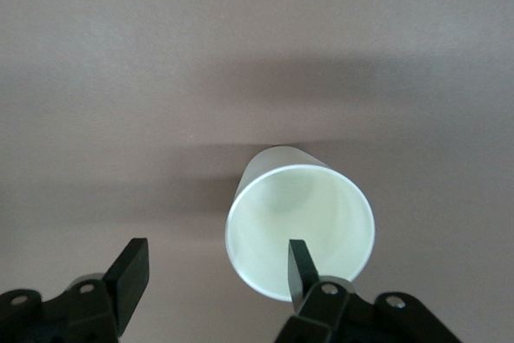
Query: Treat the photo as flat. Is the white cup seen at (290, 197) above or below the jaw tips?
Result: Above
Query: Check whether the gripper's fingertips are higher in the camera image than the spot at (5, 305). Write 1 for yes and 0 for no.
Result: 1
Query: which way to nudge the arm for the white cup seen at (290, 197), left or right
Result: Right
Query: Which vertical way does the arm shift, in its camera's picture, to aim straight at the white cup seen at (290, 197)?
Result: Up
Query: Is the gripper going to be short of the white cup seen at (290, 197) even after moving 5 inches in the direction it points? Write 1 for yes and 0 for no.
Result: 0
